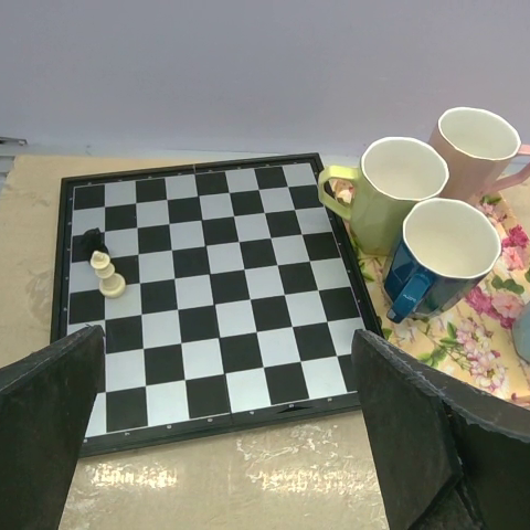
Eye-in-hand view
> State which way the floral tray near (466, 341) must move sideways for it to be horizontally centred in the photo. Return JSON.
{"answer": "left"}
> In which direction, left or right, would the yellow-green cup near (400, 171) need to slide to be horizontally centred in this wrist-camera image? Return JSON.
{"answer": "left"}
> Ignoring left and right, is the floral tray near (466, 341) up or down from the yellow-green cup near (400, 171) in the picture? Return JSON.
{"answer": "down"}
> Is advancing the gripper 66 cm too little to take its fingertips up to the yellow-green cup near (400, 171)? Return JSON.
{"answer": false}
